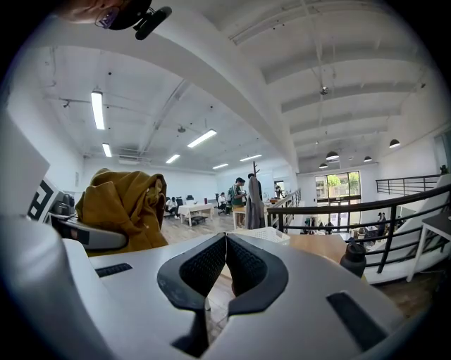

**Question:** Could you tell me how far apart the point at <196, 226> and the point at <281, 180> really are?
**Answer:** 4.94 metres

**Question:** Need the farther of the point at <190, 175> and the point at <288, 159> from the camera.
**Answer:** The point at <190, 175>

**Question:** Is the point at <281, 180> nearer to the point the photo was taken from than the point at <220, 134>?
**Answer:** Nope

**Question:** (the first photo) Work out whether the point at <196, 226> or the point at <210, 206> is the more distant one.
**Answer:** The point at <210, 206>

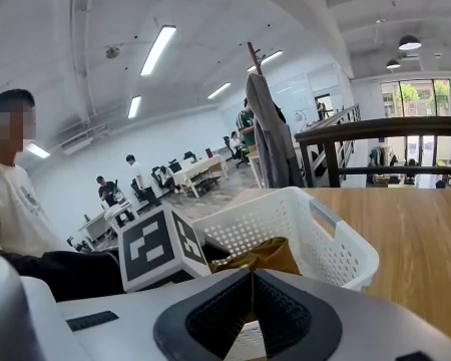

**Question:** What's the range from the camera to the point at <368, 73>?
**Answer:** 3.77 metres

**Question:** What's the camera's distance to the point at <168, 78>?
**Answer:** 4.08 metres

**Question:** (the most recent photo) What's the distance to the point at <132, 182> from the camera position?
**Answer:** 4.61 metres

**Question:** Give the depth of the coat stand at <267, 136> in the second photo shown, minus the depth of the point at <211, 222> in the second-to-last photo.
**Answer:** -3.04 metres

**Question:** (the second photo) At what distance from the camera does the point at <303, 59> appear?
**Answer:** 3.60 metres

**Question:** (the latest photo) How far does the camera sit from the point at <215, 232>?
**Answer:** 0.35 metres

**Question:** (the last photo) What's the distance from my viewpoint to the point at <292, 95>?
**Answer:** 4.27 metres

